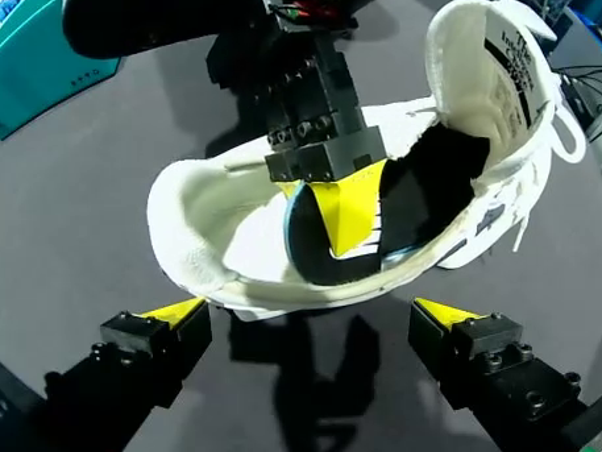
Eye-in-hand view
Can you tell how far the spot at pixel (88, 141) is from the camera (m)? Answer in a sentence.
The spot at pixel (88, 141) is at a depth of 0.226 m.
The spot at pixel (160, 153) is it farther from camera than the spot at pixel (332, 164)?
yes
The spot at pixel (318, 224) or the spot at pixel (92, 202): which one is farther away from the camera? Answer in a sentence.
Between the spot at pixel (318, 224) and the spot at pixel (92, 202), the more distant from the lens is the spot at pixel (92, 202).
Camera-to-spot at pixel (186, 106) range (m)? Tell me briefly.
The spot at pixel (186, 106) sits 0.230 m from the camera.
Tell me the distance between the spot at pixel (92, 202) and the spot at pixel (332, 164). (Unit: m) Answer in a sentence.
In the real scene, the spot at pixel (92, 202) and the spot at pixel (332, 164) are separated by 0.239 m, point to point.
